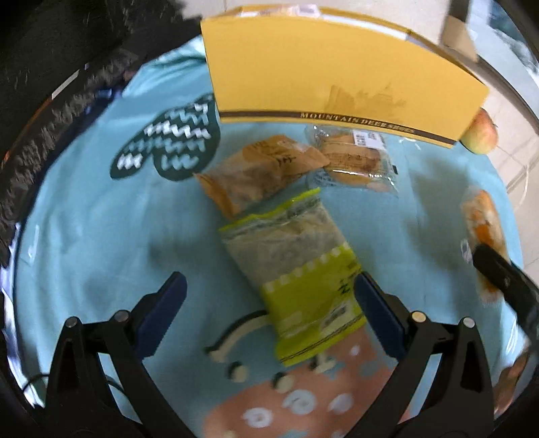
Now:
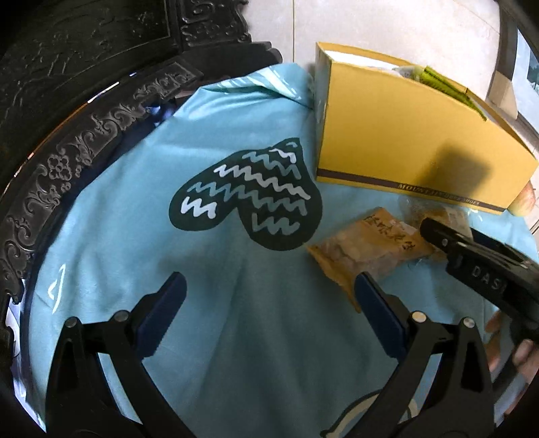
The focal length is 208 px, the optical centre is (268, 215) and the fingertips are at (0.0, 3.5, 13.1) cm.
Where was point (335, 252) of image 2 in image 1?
[216, 173]
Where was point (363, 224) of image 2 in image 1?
[248, 148]
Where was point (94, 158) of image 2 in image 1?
[57, 143]
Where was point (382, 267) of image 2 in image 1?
[264, 183]
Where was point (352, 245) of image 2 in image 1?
[230, 165]
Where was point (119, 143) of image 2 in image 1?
[77, 126]
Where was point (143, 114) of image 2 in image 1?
[93, 99]
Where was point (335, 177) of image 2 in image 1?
[236, 116]
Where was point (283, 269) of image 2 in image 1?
[179, 194]
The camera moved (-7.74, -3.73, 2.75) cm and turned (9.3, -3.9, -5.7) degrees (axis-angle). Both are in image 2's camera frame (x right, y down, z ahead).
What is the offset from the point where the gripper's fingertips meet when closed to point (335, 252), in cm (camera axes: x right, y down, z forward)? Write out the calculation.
Match in image 1: (216, 173)
Lens distortion: small
Corrected for the turn = (216, 173) rotated by (-9.3, 3.9, 5.7) degrees = (234, 204)
Disparity in x = 234 - 335 = -101 px
Pixels from centre = 234 - 268 = -34 px
Depth = (focal length * move right - pixels from centre * move ahead) / disparity = (208 * (-7.74) - (-34) * 2.75) / (-101) = (-1609.92 - (-93.5)) / (-101) = -1516.42 / (-101) = 15.0 cm
Right of the camera ≈ 5.0 cm
Down from the camera ≈ 2.8 cm
From the fingertips = (right, down, depth) - fingertips = (5.0, 2.8, 15.0) - (0.0, 3.5, 13.1) = (5.0, -0.7, 1.9) cm
Between the fingers? no
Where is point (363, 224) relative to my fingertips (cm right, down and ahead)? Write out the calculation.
Match in image 1: (248, 148)
Lens distortion: too large to triangulate
Depth ≈ 15.5 cm
Right of the camera ≈ 7.7 cm
Down from the camera ≈ 0.8 cm
From the fingertips = (right, down, depth) - fingertips = (7.7, 0.8, 15.5) - (0.0, 3.5, 13.1) = (7.7, -2.7, 2.4) cm
Between the fingers? no
